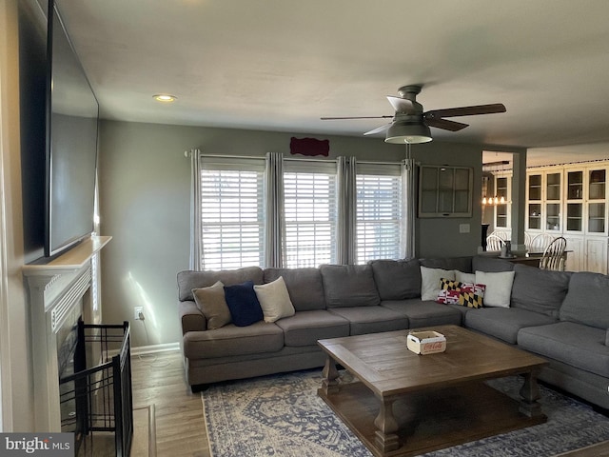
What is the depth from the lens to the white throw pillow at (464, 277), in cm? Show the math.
Edge pixels: (455, 275), (475, 279)
Actual size across the line of sight ≈ 23.7 cm
Size in pixels = √((475 − 455)² + (279 − 275)²) = 20 px
Focal length ≈ 400 px
Distance = focal length × actual size ÷ size in pixels = 400 × 23.7 ÷ 20 = 474.0 cm
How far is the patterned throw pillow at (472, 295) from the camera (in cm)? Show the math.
Edge pixels: (459, 295), (484, 295)
Actual size across the line of sight ≈ 27.2 cm
Size in pixels = 484 − 459 = 25 px
Distance = focal length × actual size ÷ size in pixels = 400 × 27.2 ÷ 25 = 435.2 cm
